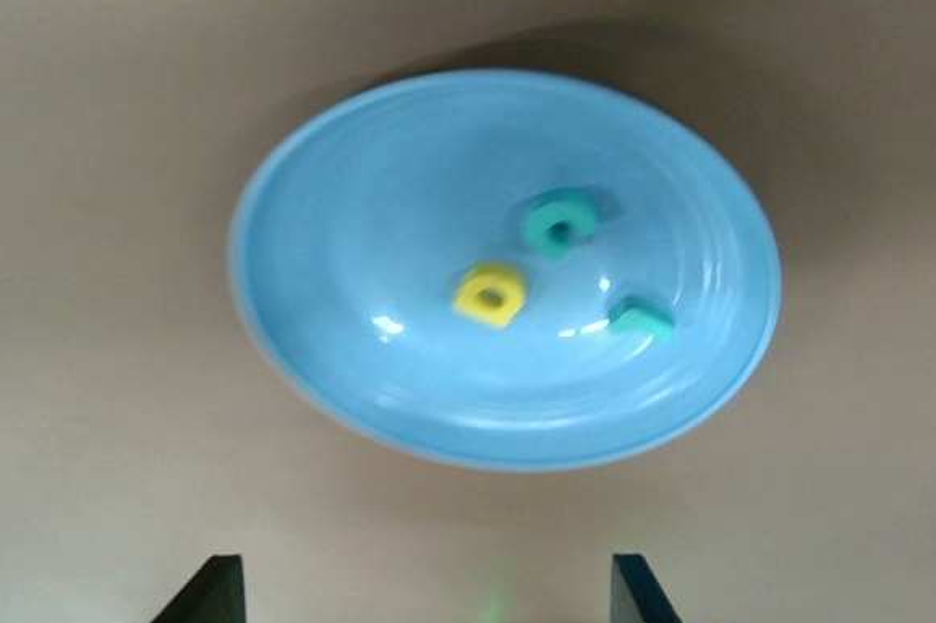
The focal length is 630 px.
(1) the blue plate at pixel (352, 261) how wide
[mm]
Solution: Somewhere near 188 mm.
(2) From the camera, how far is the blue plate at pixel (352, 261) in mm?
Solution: Looks like 242 mm.
